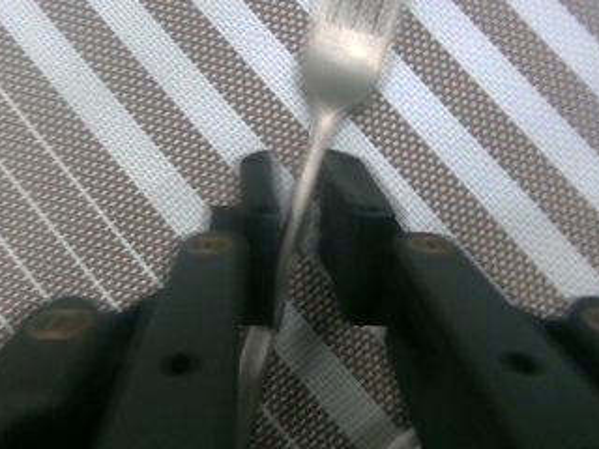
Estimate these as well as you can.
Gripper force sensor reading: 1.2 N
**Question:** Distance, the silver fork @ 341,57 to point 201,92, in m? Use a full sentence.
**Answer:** distance from the silver fork @ 341,57 to point 201,92 is roughly 0.040 metres

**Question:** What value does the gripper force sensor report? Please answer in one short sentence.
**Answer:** The gripper force sensor reports 1.2 N.

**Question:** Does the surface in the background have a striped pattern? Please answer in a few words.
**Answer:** Yes, it is striped.

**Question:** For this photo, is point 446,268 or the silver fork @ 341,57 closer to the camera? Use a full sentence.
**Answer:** Of point 446,268 and the silver fork @ 341,57, nearest the camera position is point 446,268.

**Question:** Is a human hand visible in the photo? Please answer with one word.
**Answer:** No

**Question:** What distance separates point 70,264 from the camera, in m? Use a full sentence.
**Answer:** In this image, the depth of point 70,264 is roughly 0.106 metres.

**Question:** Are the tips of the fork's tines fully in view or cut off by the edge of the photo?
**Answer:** Cut off by the edge

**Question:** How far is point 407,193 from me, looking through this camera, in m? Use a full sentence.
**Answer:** Seen from the camera, point 407,193 lies at a depth of 0.114 metres.

